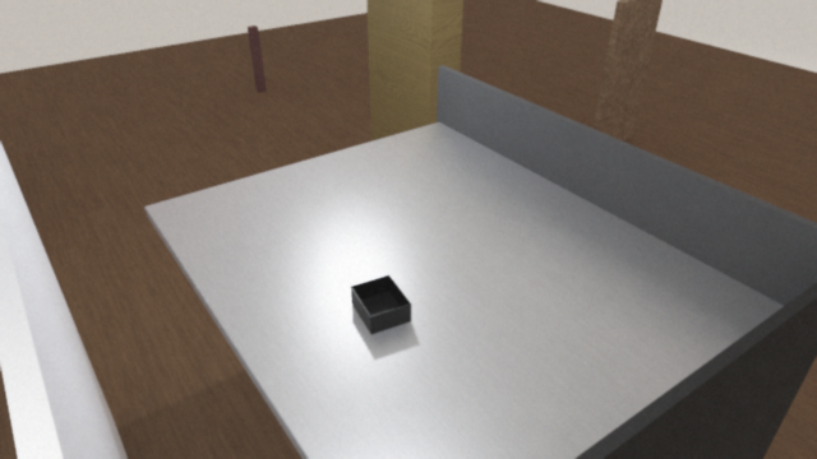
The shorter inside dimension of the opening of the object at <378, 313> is 0.08 meters.
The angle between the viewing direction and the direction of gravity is 57 deg.
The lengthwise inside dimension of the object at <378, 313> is 0.10 meters.
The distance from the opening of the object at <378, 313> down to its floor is 0.04 meters.
